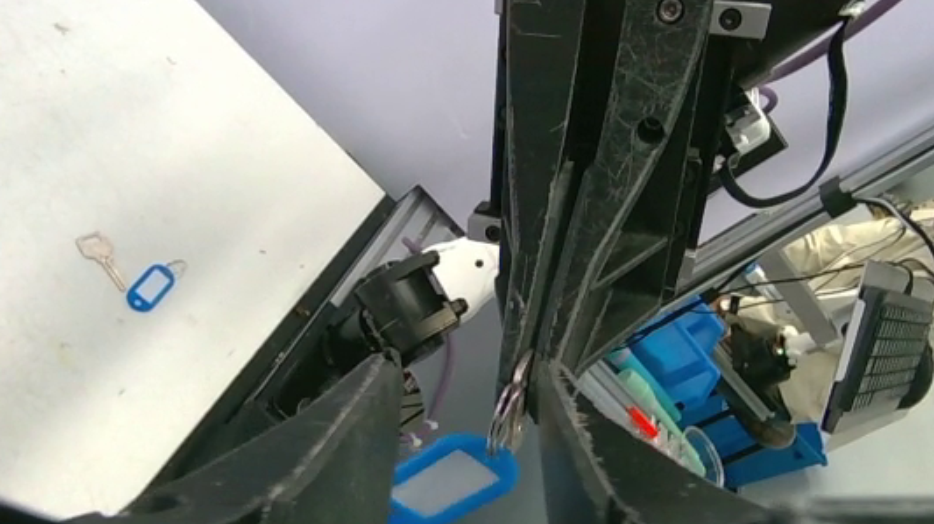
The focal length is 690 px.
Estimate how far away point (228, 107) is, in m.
0.71
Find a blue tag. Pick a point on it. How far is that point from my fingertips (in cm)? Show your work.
Where the fingertips would meet: pixel (465, 371), depth ≈ 14.9 cm
Blue tag: pixel (155, 283), depth ≈ 54.9 cm
Forward = object depth − fingertip depth = 54.9 − 14.9 = 40.0 cm
Right of the fingertips ≈ -26.2 cm
Down from the fingertips ≈ -2.4 cm
Straight-line distance = √(forward² + right² + down²) = √(40.0² + (-26.2)² + (-2.4)²) = 47.9 cm
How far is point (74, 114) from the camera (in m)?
0.57
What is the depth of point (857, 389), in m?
0.64
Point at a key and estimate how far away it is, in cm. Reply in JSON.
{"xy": [93, 244], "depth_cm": 52.8}
